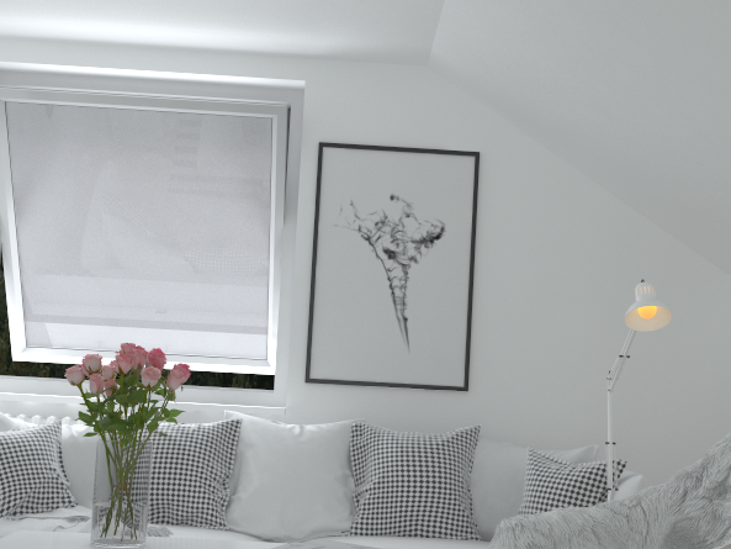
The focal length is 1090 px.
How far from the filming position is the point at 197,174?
4954mm

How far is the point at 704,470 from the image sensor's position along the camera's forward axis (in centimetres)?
316

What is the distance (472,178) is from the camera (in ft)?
16.1

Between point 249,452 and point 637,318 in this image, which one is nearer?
point 637,318

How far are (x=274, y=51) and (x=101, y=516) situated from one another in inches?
96.1

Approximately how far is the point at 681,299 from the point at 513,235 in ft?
2.64

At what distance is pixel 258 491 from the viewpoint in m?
4.18

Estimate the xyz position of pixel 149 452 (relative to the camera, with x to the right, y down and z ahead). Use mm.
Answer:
(-641, 528, 3233)

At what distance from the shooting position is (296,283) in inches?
191

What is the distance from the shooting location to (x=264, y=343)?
529 centimetres

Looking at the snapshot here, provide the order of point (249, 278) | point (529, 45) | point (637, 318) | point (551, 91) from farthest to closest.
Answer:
point (249, 278) > point (551, 91) > point (529, 45) > point (637, 318)

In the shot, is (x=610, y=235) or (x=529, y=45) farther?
(x=610, y=235)

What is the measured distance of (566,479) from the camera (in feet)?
12.9

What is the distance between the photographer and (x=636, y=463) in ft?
15.7

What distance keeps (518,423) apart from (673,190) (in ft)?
3.98

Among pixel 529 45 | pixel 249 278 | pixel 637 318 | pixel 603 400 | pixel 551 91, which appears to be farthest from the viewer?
pixel 249 278

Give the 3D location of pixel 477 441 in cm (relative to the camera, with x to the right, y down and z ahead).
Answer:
(46, 68, 441)

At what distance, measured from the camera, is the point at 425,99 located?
495 cm

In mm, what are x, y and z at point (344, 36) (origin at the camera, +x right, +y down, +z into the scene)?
(-87, -994, 4632)

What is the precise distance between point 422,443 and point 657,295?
1.35 metres

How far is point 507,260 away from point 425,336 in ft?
1.63

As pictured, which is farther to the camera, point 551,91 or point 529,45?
point 551,91

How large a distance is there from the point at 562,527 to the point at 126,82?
3.05 m
